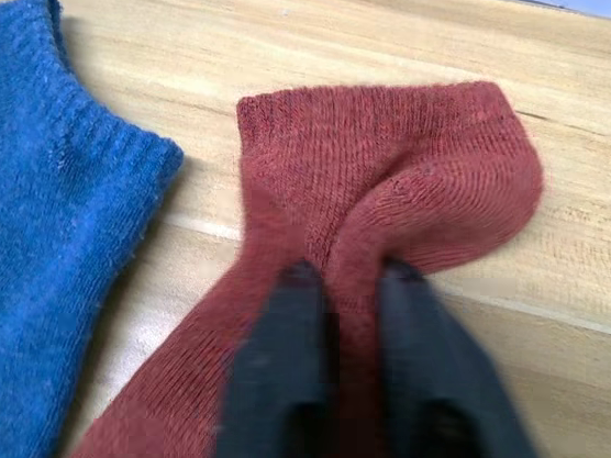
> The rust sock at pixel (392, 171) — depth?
In this image, the depth of the rust sock at pixel (392, 171) is roughly 4.1 inches.
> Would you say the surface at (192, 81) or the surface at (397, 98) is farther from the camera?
Given the surface at (192, 81) and the surface at (397, 98), the farther one from the lens is the surface at (192, 81).
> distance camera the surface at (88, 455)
The estimated depth of the surface at (88, 455) from the camera is 3.2 inches.
